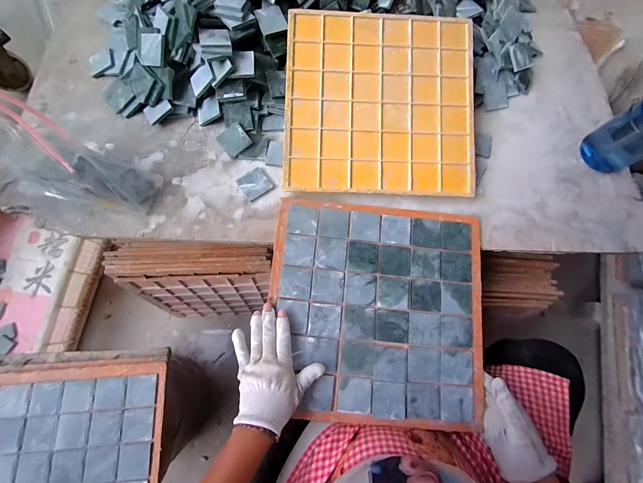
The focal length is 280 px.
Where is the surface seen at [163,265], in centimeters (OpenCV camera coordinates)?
(-32.7, 4.9, 57.1)

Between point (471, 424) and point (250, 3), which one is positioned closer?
point (471, 424)

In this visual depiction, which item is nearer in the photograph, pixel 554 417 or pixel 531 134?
pixel 554 417

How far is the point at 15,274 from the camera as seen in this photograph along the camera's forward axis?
2.554 ft

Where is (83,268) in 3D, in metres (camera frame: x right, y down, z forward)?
(-0.671, 0.076, 0.777)

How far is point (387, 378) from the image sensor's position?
413 millimetres

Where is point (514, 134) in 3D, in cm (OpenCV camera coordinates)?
(36.5, -20.3, 52.3)

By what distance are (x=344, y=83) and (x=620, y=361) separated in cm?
105.8

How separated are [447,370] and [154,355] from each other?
0.51 meters

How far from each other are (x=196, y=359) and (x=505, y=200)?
913mm

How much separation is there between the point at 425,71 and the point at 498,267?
16.90 inches

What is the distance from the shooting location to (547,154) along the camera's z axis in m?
0.52

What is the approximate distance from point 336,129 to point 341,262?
22.3 centimetres

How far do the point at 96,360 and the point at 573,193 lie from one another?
911 mm

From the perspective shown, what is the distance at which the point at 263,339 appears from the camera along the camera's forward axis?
1.337 ft

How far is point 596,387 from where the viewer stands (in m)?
0.81

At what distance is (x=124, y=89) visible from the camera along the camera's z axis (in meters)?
0.49

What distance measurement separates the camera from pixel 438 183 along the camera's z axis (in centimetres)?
46.3

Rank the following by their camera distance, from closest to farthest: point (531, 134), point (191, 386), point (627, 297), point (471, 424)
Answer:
point (471, 424), point (531, 134), point (191, 386), point (627, 297)

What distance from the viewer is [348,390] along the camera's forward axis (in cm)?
41.0

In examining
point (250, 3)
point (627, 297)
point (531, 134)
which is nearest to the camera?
point (250, 3)

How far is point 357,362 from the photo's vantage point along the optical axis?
42.0cm

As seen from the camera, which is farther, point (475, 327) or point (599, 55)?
point (599, 55)
